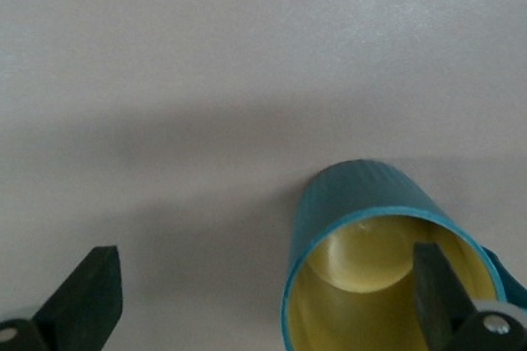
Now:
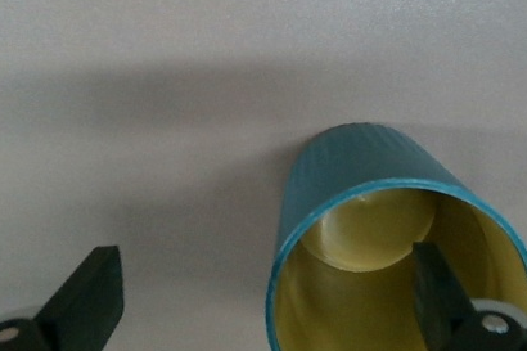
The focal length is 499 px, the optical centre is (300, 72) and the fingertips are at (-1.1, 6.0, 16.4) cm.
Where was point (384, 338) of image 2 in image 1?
[386, 347]
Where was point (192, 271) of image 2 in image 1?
[212, 298]
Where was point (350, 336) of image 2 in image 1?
[356, 346]
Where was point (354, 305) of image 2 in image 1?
[359, 320]
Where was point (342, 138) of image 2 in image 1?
[341, 172]
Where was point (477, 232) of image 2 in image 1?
[456, 249]
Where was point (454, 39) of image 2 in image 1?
[429, 81]
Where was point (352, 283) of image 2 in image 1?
[357, 302]
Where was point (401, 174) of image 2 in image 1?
[394, 202]
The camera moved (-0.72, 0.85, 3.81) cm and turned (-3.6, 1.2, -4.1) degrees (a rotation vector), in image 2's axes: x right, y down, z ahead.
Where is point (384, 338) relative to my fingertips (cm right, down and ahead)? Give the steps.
Match in image 1: (386, 347)
Lens distortion: small
Without the rotation = (386, 347) rotated by (3.6, -1.2, 4.1) degrees = (355, 312)
Disparity in x = 355 - 384 = -29 px
Pixels from centre = 355 - 300 = 55 px
Depth = (focal length * move right - pixels from centre * move ahead) / disparity = (499 * (-0.72) - 55 * 3.81) / (-29) = (-359.28 - 209.55) / (-29) = -568.83 / (-29) = 19.6 cm
Right of the camera ≈ 3.4 cm
Down from the camera ≈ 10.6 cm
From the fingertips = (right, down, depth) - fingertips = (3.4, 10.6, 19.6) - (-1.1, 6.0, 16.4) = (4.5, 4.6, 3.2) cm
Is that point where the fingertips would close? no
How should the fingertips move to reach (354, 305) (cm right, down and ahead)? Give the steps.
Match in image 1: (359, 320)
Lens distortion: small
Without the rotation = (359, 320) rotated by (3.6, -1.2, 4.1) degrees = (331, 285)
Disparity in x = 331 - 354 = -23 px
Pixels from centre = 331 - 300 = 31 px
Depth = (focal length * move right - pixels from centre * move ahead) / disparity = (499 * (-0.72) - 31 * 3.81) / (-23) = (-359.28 - 118.11) / (-23) = -477.39 / (-23) = 20.8 cm
Right of the camera = (x - centre x) * depth / focal length = (354 - 300) * 20.8 / 499 = 2.3 cm
Down from the camera = (y - centre y) * depth / focal length = (305 - 72) * 20.8 / 499 = 9.7 cm
From the fingertips = (right, down, depth) - fingertips = (2.3, 9.7, 20.8) - (-1.1, 6.0, 16.4) = (3.4, 3.7, 4.4) cm
Is that point where the fingertips would close? no
